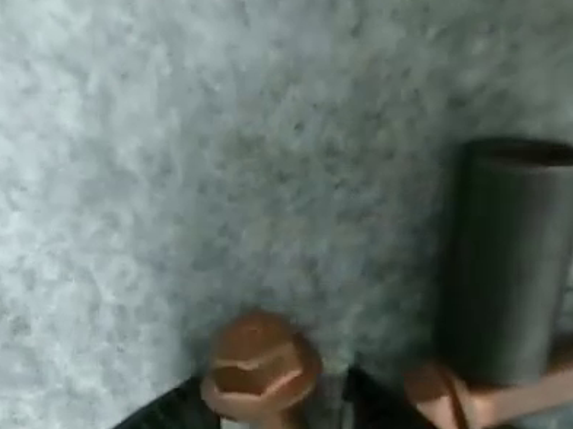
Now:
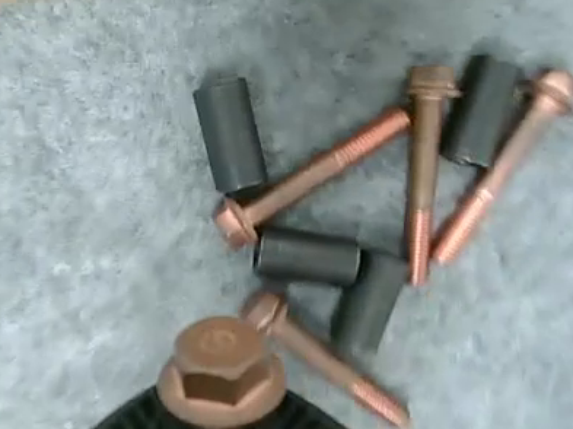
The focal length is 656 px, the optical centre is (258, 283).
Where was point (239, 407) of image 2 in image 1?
moved
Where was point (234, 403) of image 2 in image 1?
moved
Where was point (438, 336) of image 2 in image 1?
out of view
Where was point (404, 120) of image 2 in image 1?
out of view
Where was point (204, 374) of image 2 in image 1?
moved
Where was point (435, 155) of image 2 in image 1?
out of view
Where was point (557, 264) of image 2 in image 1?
out of view
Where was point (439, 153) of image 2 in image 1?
out of view
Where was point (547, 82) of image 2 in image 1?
out of view
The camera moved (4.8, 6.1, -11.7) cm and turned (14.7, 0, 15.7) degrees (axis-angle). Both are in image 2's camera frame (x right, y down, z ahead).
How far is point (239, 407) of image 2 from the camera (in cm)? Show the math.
Same point in image 1: it moved, so can't triangulate
Depth by eye: about 11.2 cm
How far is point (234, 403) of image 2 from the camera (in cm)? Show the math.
Same point in image 1: it moved, so can't triangulate
Depth by eye: about 11.2 cm
